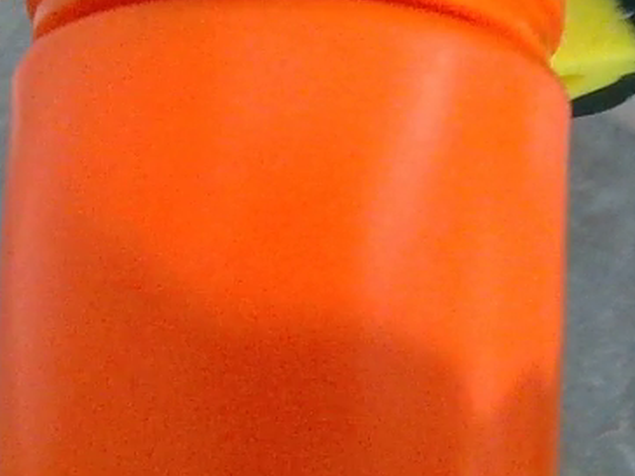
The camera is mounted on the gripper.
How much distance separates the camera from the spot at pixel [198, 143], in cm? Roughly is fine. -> 5 centimetres
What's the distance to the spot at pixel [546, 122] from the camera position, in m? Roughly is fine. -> 0.06 metres
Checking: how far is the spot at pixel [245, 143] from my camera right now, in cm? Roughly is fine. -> 5 centimetres
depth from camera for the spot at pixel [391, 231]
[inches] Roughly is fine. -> 2 inches
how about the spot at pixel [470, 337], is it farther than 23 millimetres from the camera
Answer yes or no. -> Yes
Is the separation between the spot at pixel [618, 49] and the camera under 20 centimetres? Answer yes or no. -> Yes
